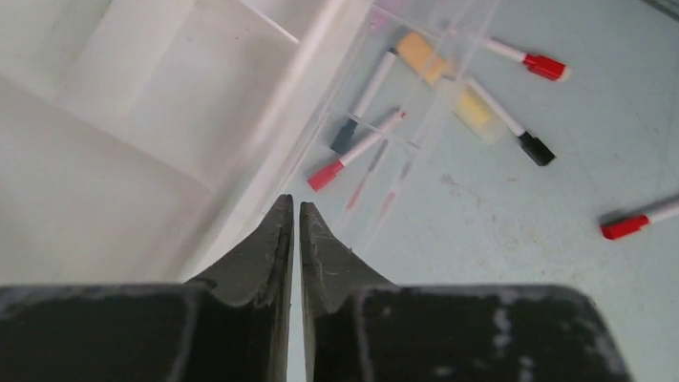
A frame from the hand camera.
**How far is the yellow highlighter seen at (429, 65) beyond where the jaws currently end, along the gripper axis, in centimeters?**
20.3 cm.

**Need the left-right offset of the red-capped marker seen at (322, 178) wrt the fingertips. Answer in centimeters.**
Right by 2.3 cm.

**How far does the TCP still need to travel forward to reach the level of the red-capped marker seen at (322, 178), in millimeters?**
136 mm.

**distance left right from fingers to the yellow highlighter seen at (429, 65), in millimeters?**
Right by 114 mm.

